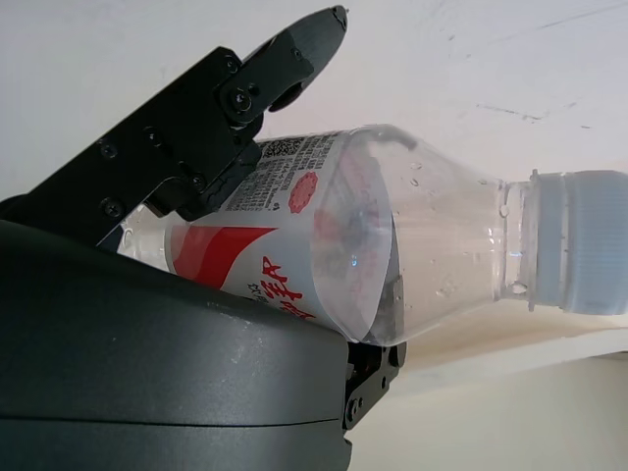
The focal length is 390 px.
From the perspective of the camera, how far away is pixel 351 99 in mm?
302

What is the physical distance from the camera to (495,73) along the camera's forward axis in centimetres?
32.5

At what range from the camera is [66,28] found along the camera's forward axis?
21.8cm

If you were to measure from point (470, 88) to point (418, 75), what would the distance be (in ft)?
0.186

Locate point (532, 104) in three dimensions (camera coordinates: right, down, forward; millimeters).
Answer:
(202, -127, 368)

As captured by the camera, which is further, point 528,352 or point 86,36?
point 528,352

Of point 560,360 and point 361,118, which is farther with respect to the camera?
point 560,360

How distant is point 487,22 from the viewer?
284 millimetres

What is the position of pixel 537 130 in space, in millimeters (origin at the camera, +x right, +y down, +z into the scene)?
(223, -110, 397)

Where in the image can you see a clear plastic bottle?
(392, 251)

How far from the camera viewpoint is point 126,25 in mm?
225

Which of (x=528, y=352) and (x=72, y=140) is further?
(x=528, y=352)

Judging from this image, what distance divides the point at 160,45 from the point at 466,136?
0.277 metres

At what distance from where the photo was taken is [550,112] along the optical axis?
0.383 meters

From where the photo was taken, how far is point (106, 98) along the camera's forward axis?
0.251m

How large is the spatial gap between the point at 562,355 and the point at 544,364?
0.034m

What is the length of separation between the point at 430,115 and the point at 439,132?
0.026m

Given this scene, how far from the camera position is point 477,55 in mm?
305
